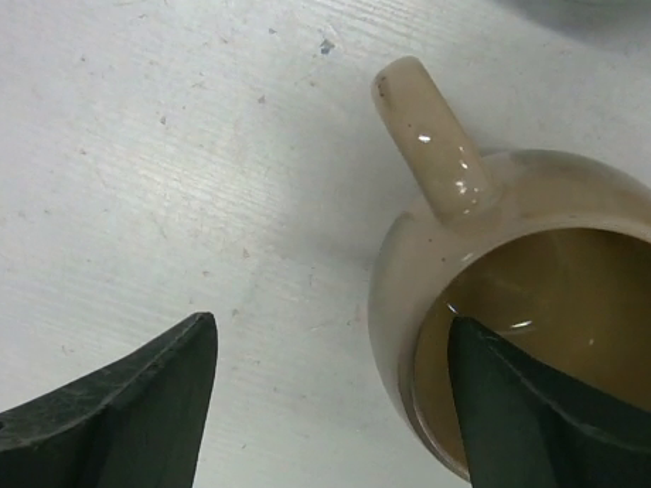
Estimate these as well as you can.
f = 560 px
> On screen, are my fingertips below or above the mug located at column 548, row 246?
The fingertips appear below the mug located at column 548, row 246 in the shot.
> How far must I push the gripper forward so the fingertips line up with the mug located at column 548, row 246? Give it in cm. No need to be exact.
Along the tool axis, the mug located at column 548, row 246 sits beyond the tool tip by 5 cm.
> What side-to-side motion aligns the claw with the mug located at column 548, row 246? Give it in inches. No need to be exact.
The TCP must translate sideways to align with the mug located at column 548, row 246, by 3 in to the right.
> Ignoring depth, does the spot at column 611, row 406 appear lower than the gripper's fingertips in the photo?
Yes.
